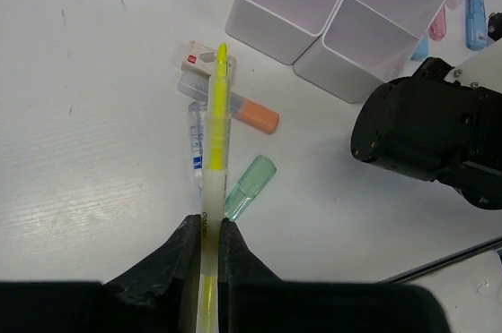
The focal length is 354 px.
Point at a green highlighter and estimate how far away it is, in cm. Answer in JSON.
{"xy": [250, 186], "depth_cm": 38.7}
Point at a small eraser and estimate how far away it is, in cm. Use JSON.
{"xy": [198, 55], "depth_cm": 38.0}
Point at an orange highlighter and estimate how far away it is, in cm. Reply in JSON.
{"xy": [252, 116], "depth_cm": 38.6}
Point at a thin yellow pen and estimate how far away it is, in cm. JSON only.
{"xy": [215, 121], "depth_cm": 13.0}
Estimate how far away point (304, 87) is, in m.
0.423
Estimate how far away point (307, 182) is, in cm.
41.0
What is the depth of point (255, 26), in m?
0.374
